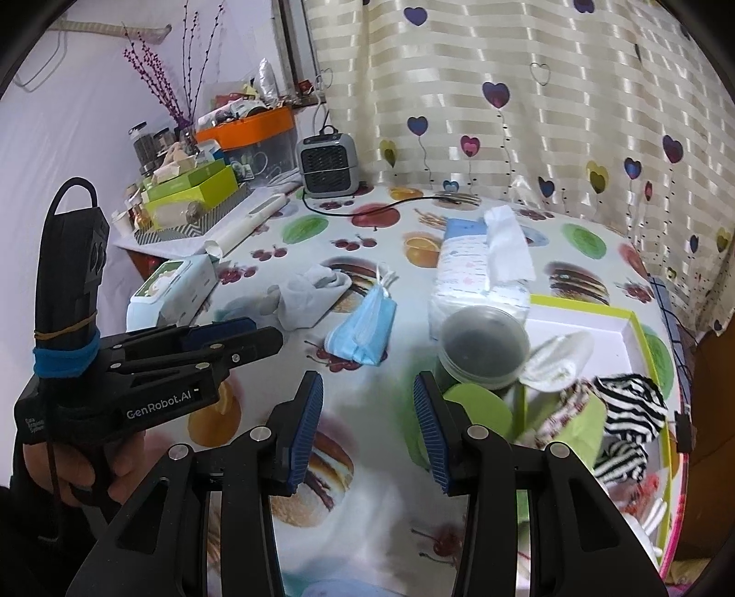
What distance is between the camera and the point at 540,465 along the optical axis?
6.2 cm

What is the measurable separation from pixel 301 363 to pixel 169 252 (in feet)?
1.631

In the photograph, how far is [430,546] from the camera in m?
0.138

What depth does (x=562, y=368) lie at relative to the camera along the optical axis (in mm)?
152

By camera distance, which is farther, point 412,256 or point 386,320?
point 412,256

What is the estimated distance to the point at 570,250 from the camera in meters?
0.341

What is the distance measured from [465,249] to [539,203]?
457 millimetres

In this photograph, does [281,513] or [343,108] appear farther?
[343,108]

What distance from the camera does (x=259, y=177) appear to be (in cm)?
70.8

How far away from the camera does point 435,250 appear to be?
373 millimetres

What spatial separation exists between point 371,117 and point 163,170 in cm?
54.8

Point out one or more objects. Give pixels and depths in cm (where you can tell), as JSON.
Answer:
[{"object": "green lid", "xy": [478, 408], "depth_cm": 15.1}, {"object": "green-rimmed white box", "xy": [639, 331]}, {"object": "striped black-and-white cloth", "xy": [631, 413]}, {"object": "lidded plastic jar", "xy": [481, 345], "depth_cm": 18.5}, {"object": "white rolled cloth", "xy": [559, 362], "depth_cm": 15.7}, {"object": "crumpled white sock", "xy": [306, 294], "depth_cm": 27.4}]

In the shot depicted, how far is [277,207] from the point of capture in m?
0.540

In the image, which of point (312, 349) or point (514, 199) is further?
point (514, 199)

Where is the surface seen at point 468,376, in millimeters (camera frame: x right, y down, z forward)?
(66, 44, 170)

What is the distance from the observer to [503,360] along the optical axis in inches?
6.85

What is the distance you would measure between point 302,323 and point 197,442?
165 mm

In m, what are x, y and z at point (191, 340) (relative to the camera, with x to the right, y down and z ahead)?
(-0.120, 0.022, 0.168)
